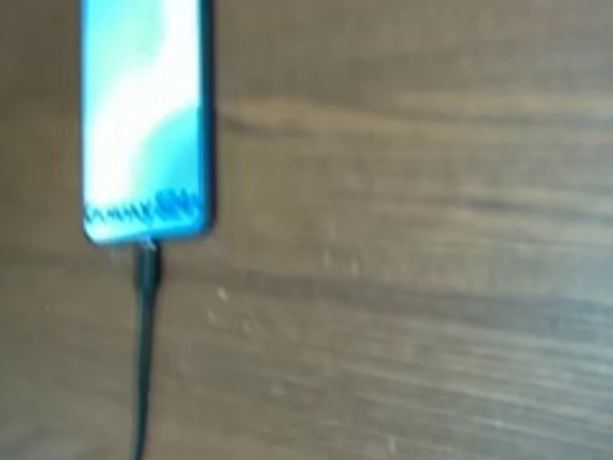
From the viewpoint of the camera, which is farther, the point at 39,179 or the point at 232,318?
the point at 39,179

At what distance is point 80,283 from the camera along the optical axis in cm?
40.5

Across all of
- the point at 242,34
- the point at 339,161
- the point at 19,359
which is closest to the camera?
the point at 339,161

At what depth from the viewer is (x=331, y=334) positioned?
0.329 m

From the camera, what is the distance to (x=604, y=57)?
28.4 cm

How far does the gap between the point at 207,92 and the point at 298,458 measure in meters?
0.163

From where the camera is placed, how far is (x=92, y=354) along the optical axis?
0.397 metres

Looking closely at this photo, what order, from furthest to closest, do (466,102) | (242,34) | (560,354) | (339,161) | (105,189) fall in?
(105,189) > (242,34) > (339,161) > (466,102) > (560,354)

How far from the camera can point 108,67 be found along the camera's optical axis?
1.300 ft

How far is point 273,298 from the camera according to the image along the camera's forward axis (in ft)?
1.132

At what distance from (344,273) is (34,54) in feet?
0.727

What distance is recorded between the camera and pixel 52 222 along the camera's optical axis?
16.49 inches

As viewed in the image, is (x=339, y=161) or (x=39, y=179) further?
(x=39, y=179)

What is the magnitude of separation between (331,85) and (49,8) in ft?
0.593

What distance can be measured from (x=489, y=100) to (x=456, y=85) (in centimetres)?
1.5

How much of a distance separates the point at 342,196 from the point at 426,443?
10.1 centimetres

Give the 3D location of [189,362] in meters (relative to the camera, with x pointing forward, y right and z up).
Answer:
(0.365, -0.052, -0.059)

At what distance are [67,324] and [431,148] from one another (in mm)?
206

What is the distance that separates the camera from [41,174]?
426 mm

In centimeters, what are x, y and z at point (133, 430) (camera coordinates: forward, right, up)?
(37.9, -8.1, -9.4)

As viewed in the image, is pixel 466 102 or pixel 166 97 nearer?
pixel 466 102

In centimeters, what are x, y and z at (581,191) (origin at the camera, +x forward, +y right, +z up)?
(28.3, 9.3, 1.3)

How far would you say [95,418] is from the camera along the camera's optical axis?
1.289ft
